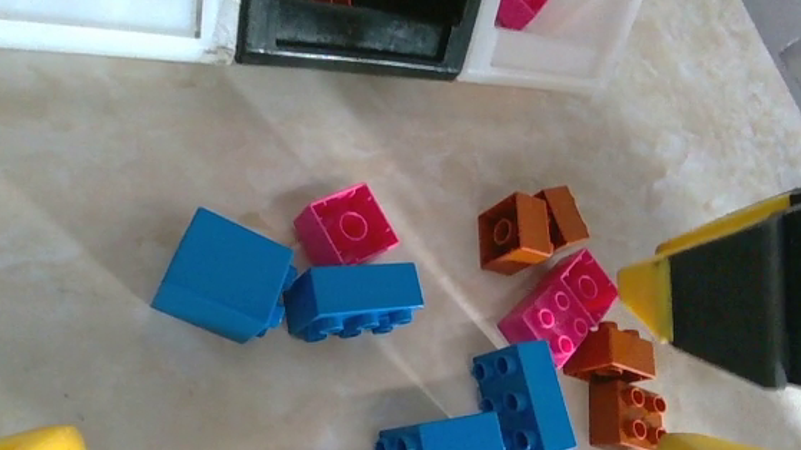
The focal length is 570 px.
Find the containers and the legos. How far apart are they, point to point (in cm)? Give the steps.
Containers: at (58, 15), depth: about 19.6 cm
Legos: at (353, 300), depth: about 21.6 cm
Difference in the image plane: about 14.5 cm
Depth difference = 21.6 - 19.6 = 2.0 cm
Straight-line distance = sqrt(difference in the image plane^2 + depth difference^2) = sqrt(14.5^2 + 2.0^2) = 14.6 cm
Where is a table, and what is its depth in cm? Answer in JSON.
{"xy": [58, 192], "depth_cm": 21.0}
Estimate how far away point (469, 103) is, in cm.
33.6
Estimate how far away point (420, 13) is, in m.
0.30
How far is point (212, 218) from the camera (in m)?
0.20
